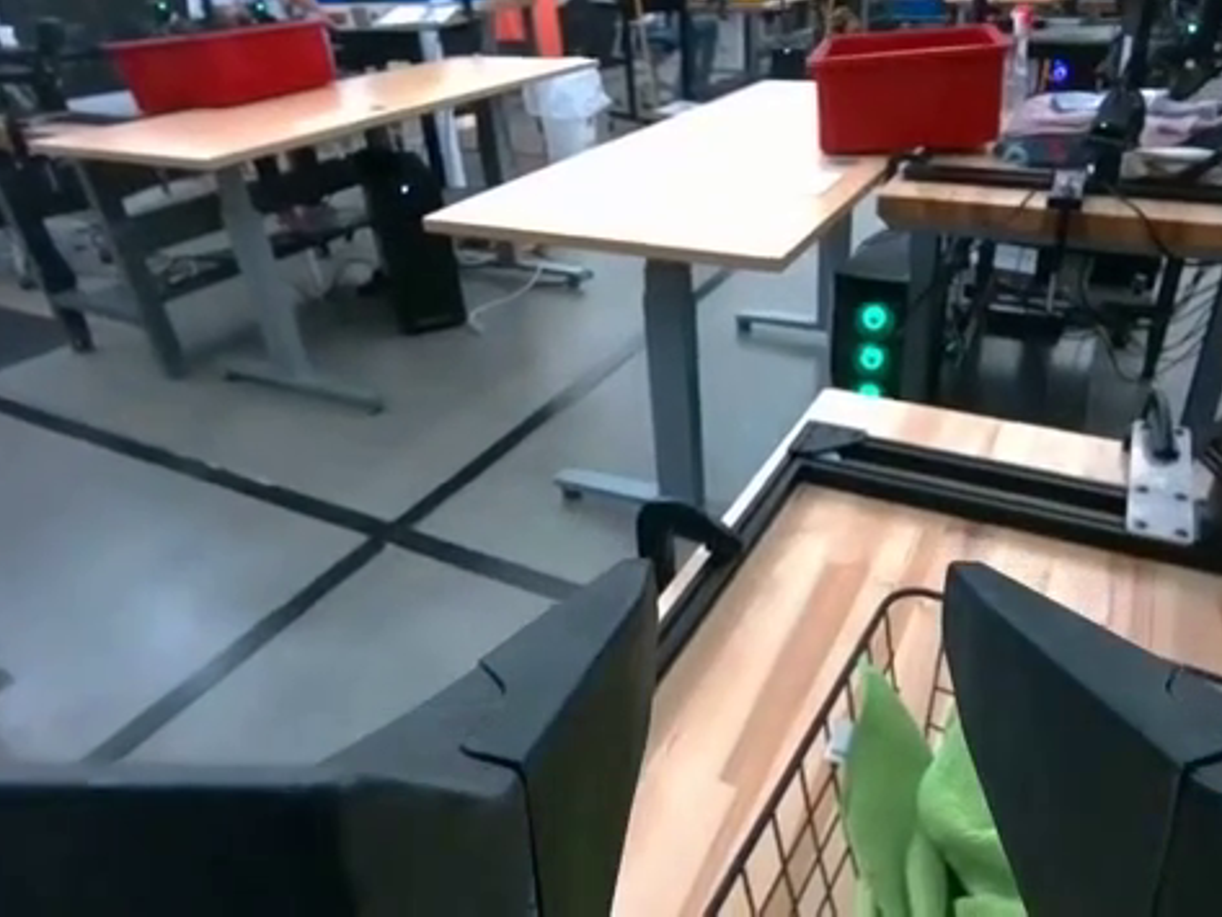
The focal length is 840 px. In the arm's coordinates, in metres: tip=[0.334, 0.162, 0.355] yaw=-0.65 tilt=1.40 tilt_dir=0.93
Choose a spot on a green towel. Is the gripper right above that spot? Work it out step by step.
Green towel: pixel (887, 760)
Going straight down, the gripper lands: below the image
Error right in the image: about 0.048 m
Error up in the image: about 0.192 m
Image right, in the arm's axes = (cos(yaw), sin(yaw)) = (cos(-0.65), sin(-0.65)) = (0.796, -0.605)
Image up, in the arm's axes = (-sin(yaw), cos(yaw)) = (0.605, 0.796)
Move = error right * image right + error up * image up = 0.048 * (0.796, -0.605) + 0.192 * (0.605, 0.796) = (0.154, 0.124) m
Target = tip + move = (0.334, 0.162) + (0.154, 0.124) = (0.488, 0.286) m
Length of the move = sqrt(0.154^2 + 0.124^2) = 0.198 m
Lined up (within 0.02 m)? 0.198 >= 0.02, so no
